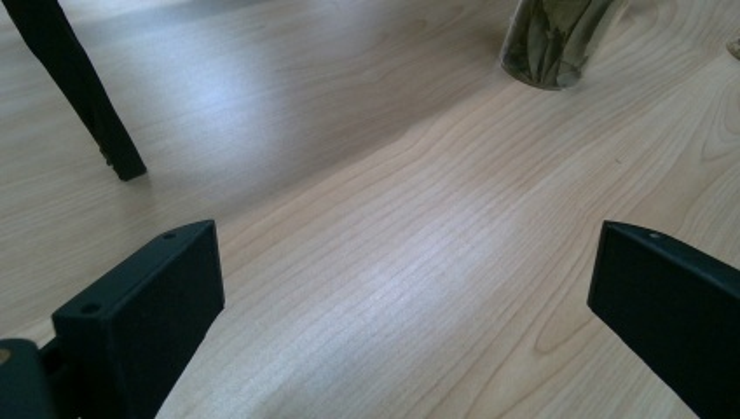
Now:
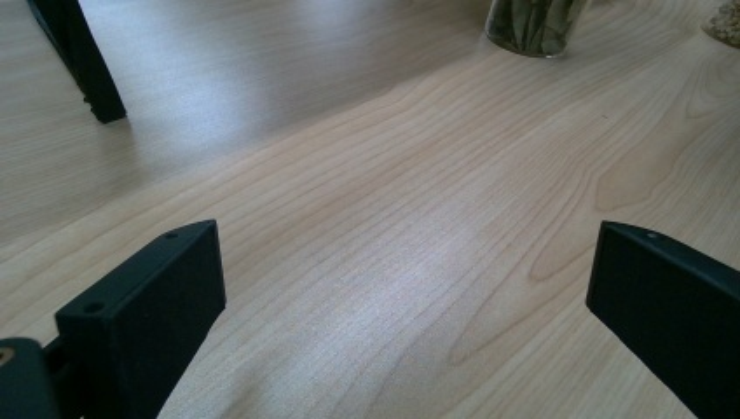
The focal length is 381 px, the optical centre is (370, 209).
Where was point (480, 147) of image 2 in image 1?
[491, 201]
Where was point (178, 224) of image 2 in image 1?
hidden
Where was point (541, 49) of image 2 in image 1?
[556, 83]
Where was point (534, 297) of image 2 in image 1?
[538, 372]
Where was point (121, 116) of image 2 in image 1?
[141, 172]
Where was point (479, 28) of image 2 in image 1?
[493, 56]
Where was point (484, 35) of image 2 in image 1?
[498, 64]
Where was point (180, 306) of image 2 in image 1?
on the gripper
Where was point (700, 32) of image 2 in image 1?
[724, 52]
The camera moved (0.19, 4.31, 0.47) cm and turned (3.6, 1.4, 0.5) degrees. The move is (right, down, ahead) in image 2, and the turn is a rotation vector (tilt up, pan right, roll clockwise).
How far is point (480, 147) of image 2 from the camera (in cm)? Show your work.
Match in image 1: (491, 201)
Lens distortion: small
Corrected for the turn = (491, 201) rotated by (-3.6, -1.4, -0.5) degrees = (481, 224)
Disparity in y = 224 − 147 = 77 px
Pixels from centre = 224 − 209 = 15 px
Depth = (focal length × move down − pixels from centre × move ahead) ÷ disparity = (381 × 4.31 − 15 × 0.47) ÷ 77 = (1642.11 − 7.05) ÷ 77 = 1635.06 ÷ 77 = 21.2 cm
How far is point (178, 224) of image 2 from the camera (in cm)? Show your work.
Match in image 1: hidden, so can't triangulate
Depth ≈ 16.1 cm
